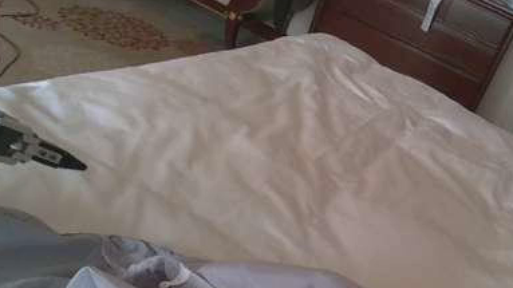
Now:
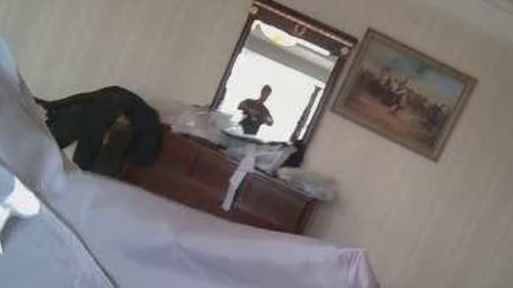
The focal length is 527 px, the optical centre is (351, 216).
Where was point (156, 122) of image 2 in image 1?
out of view
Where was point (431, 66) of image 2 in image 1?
out of view
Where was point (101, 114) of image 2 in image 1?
out of view
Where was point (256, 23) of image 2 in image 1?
out of view
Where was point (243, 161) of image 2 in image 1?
out of view
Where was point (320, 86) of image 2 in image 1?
out of view
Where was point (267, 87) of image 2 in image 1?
out of view
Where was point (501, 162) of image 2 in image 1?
out of view
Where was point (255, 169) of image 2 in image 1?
out of view
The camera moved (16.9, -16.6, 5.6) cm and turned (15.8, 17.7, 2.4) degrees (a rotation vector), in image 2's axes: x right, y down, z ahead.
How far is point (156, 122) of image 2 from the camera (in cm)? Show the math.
In image 1: out of view, so can't triangulate
Estimated depth ≈ 310.5 cm
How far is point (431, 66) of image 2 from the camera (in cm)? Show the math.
In image 1: out of view, so can't triangulate
Estimated depth ≈ 351.6 cm
